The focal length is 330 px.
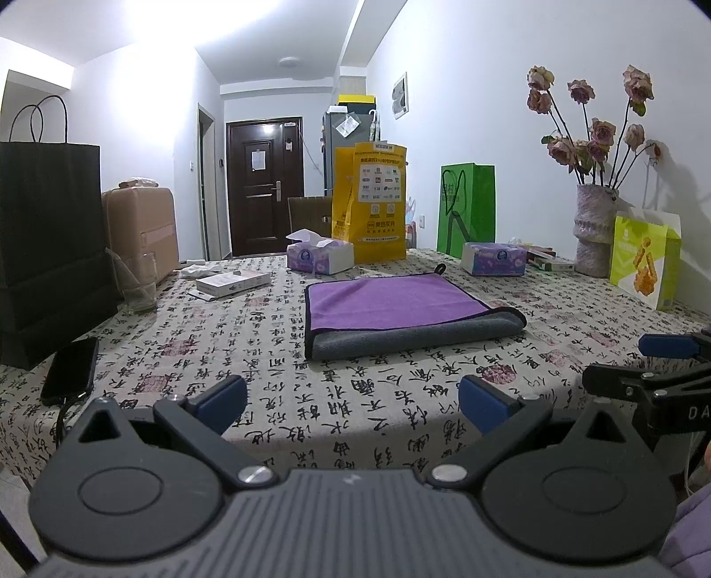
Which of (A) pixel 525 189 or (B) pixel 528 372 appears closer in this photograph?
(B) pixel 528 372

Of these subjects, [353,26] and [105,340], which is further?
[353,26]

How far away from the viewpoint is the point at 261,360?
36.6cm

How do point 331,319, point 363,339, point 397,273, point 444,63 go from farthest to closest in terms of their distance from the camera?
point 444,63, point 397,273, point 331,319, point 363,339

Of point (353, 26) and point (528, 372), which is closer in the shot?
point (528, 372)

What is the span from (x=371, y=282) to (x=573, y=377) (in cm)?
42.3

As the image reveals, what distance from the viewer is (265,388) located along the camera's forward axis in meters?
0.310

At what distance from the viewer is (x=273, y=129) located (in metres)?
4.410

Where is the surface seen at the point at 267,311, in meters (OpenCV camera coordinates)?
(-0.138, 0.024, 0.519)

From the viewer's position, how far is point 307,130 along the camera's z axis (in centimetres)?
446.0

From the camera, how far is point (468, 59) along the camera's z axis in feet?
4.214

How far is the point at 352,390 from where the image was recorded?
1.014 ft

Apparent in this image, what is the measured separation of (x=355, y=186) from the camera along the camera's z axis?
2.546 feet

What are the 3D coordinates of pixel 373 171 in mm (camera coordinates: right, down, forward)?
(46, -298, 752)

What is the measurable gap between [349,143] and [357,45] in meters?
1.146

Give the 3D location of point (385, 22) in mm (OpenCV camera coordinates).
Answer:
(281, -2465, 2212)

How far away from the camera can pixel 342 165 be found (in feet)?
2.623

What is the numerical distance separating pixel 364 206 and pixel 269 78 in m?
4.396

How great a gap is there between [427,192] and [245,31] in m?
2.573

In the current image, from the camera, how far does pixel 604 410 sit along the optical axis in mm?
70

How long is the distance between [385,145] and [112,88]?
2559mm

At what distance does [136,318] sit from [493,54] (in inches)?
63.45

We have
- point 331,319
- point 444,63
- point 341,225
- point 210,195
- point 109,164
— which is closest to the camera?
point 331,319
